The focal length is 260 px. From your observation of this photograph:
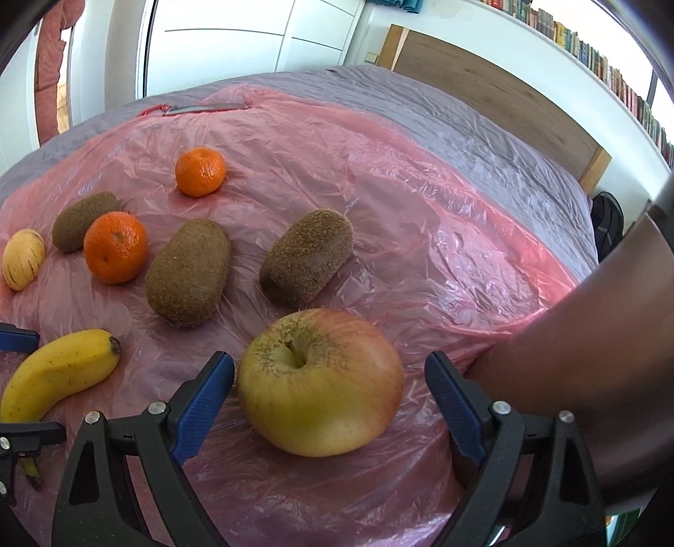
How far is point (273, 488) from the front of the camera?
82 millimetres

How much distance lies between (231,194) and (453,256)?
7.07 inches

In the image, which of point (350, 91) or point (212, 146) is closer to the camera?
point (212, 146)

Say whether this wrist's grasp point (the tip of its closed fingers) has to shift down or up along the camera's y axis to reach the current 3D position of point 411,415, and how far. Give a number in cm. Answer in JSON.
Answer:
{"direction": "down", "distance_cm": 3.4}

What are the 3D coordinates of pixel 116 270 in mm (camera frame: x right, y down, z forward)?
(-127, -7, 116)

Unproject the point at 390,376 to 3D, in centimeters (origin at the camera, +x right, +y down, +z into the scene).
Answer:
(2.4, 3.6, 9.3)

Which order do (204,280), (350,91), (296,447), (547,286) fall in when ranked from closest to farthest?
(296,447) → (204,280) → (547,286) → (350,91)

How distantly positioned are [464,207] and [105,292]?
30.9 cm

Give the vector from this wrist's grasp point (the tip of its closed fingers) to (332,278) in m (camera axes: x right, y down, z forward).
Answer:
(0.001, -0.039, 0.029)

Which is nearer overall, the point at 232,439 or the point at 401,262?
the point at 232,439

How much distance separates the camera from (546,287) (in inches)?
7.64

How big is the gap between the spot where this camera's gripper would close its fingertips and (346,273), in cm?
5.4

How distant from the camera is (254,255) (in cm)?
16.1

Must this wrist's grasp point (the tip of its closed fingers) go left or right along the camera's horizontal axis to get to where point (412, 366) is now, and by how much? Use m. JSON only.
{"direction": "right", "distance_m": 0.046}

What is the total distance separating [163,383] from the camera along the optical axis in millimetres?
96

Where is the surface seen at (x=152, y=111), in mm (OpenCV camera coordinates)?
(-327, -318, 318)

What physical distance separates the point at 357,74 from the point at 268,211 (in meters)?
1.188

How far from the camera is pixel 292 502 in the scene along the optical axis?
0.078 metres

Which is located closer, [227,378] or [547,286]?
[227,378]

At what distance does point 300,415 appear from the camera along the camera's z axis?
8.1cm

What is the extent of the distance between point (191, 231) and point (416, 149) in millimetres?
317

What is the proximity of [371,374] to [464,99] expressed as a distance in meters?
1.619

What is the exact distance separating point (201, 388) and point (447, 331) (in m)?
0.140

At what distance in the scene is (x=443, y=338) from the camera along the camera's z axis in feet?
0.486

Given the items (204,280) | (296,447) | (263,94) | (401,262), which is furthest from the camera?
(263,94)

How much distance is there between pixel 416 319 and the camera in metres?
0.149

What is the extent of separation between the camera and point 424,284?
0.158m
